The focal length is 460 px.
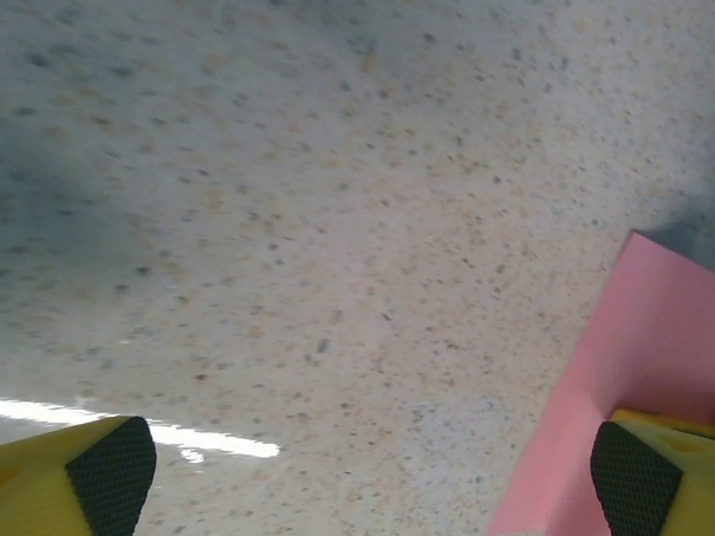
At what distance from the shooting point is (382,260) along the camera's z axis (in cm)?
16.2

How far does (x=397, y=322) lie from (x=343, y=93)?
0.276 ft

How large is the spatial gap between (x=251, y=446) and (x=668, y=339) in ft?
0.73

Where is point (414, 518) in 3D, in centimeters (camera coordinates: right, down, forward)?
(2.7, 12.1, 22.0)

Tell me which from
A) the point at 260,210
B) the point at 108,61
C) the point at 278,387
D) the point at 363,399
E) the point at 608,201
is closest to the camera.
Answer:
the point at 108,61

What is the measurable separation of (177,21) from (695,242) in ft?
1.01

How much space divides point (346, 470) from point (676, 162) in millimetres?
228

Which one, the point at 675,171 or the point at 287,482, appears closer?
the point at 287,482

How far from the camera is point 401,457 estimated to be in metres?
0.20

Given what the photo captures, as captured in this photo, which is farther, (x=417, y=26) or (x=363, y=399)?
(x=363, y=399)

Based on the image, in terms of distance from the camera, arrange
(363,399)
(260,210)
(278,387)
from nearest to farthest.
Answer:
(260,210)
(278,387)
(363,399)

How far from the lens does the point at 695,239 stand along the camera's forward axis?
27.8 centimetres

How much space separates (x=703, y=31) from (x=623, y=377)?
178 mm

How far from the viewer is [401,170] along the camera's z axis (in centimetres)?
15.4

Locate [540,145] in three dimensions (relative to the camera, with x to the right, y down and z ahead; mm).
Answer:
(74, -49, 184)

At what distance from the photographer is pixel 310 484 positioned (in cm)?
17.7

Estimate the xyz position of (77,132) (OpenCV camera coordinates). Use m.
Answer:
(-0.064, -0.031, 0.106)

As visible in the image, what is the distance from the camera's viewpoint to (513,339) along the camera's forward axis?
0.21 m

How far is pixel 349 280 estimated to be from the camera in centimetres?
15.7

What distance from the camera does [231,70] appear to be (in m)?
0.12

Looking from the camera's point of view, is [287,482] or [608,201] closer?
[287,482]

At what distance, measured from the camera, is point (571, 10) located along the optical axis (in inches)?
6.66

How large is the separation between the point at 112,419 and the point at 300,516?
11.9 cm
